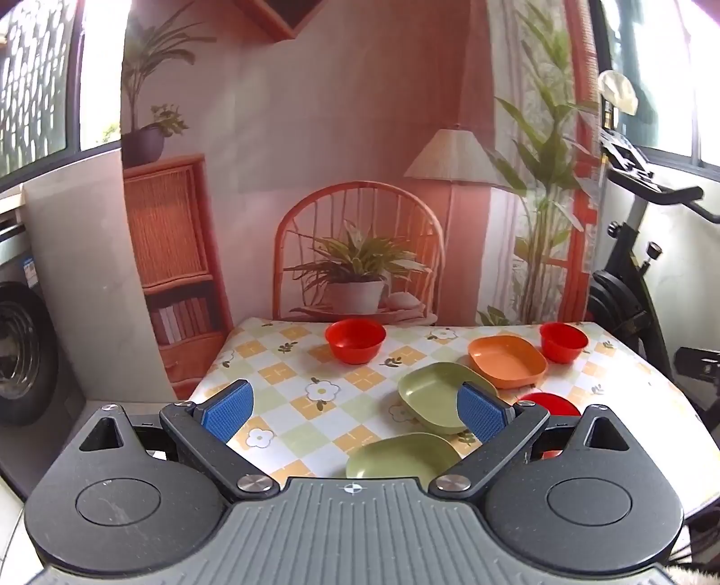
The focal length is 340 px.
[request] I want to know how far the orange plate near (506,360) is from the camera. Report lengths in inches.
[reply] 24.8 inches
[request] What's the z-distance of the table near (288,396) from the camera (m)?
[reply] 0.557 metres
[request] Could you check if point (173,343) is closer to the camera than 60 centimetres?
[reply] No
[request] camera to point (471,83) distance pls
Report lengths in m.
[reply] 0.624 metres
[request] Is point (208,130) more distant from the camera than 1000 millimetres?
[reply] No
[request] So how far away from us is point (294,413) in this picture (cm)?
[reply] 51.9 centimetres
